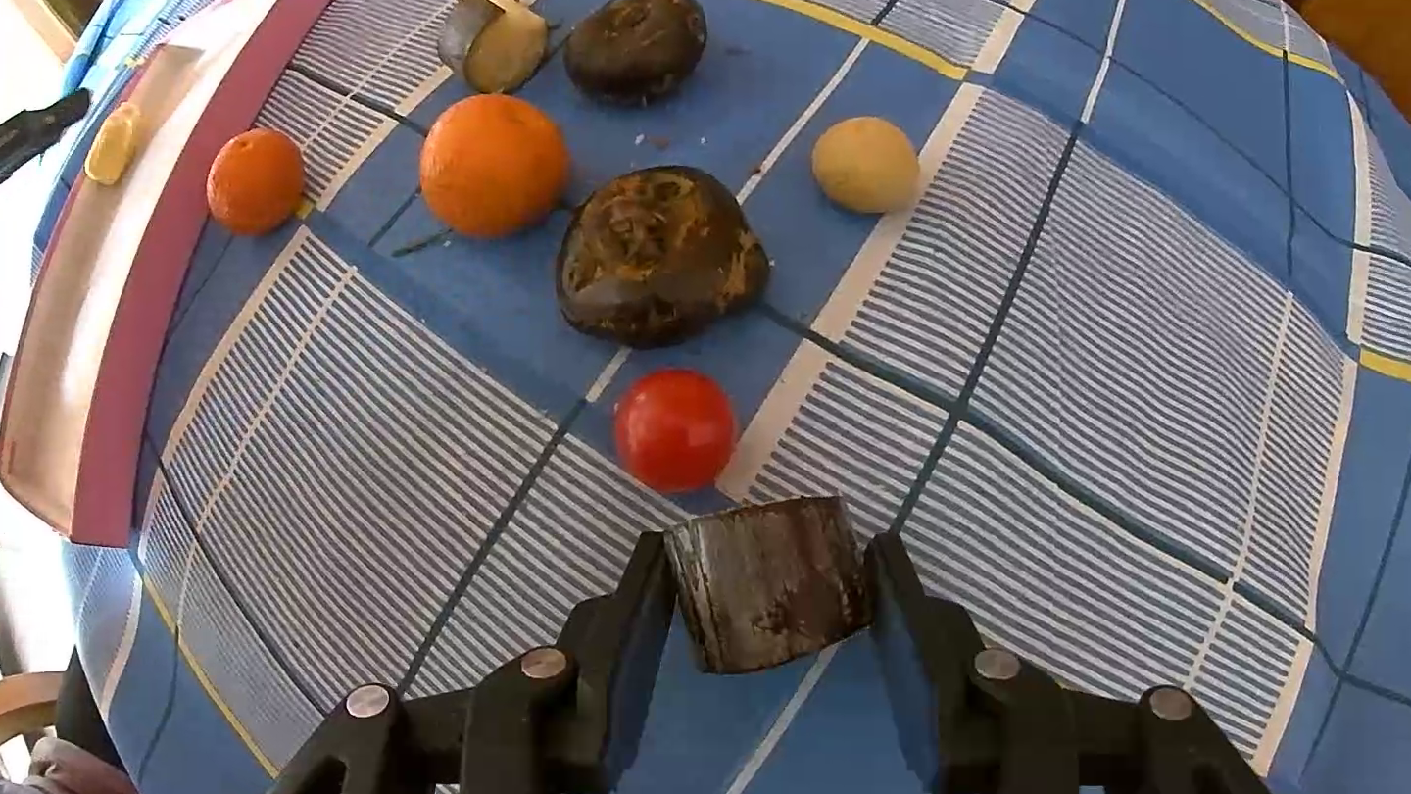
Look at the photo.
Q: Zoomed in at the bottom of this image and scrolling up, which of the red tomato at <674, 431> or the dark brown cylindrical chunk comes into view first?
A: The dark brown cylindrical chunk.
Q: In a nearest-first ordering of the pale round fruit at <865, 163> and the dark brown cylindrical chunk by distance from the camera, would placing the dark brown cylindrical chunk first be correct or wrong?
A: Correct.
Q: After exchanging the positions of the pale round fruit at <865, 163> and the dark brown cylindrical chunk, would the camera see the dark brown cylindrical chunk as the nearer of the two?
A: No.
